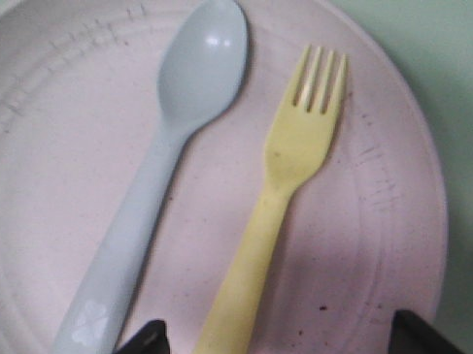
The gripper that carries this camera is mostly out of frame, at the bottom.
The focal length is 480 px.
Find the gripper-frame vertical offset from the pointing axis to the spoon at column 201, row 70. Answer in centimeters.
Shift 6.0 cm up.
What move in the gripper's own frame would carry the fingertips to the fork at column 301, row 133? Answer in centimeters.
It's 0.6 cm right, 3.7 cm up and 9.3 cm forward.
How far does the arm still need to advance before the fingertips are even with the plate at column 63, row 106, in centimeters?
Estimated 9.9 cm.
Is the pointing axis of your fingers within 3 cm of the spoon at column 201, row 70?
no
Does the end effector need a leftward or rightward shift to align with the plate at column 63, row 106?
Left!
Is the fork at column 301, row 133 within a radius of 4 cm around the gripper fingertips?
no
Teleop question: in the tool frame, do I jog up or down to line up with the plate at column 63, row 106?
Move up.
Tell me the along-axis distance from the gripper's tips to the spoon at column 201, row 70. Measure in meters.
Close to 0.099 m.
